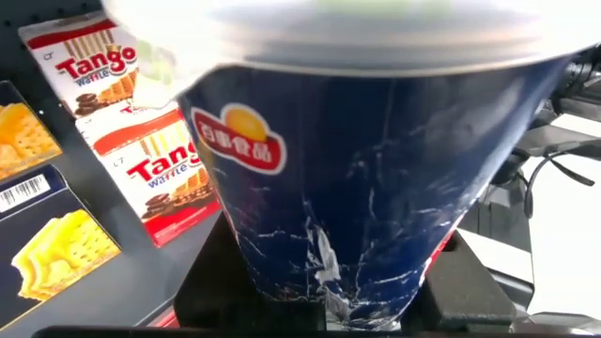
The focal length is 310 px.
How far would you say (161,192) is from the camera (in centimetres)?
26.1

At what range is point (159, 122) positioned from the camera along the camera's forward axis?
0.740ft

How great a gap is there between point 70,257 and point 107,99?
194mm

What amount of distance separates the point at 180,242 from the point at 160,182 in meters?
0.087

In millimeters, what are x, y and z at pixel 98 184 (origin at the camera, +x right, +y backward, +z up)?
(-230, -349, -13)

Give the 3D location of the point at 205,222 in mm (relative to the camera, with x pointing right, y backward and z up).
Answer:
(-103, -333, -53)

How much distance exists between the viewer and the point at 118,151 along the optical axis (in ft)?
0.686

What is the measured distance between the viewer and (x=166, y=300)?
0.276 m

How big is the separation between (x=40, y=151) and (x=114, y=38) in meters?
0.156

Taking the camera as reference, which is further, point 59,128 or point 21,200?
point 59,128

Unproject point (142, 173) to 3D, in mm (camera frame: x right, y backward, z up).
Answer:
(-121, -235, 0)

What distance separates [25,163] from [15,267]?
0.587 ft

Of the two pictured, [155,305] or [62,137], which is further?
[62,137]

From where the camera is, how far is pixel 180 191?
27.9 cm

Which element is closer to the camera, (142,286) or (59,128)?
(142,286)

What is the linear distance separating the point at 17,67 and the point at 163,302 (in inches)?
11.62

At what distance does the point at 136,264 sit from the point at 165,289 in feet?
0.133

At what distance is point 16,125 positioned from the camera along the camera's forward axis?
0.328 meters

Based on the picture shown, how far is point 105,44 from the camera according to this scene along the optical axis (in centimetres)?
33.4

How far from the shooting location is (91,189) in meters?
0.345

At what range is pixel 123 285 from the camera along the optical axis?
0.281 meters
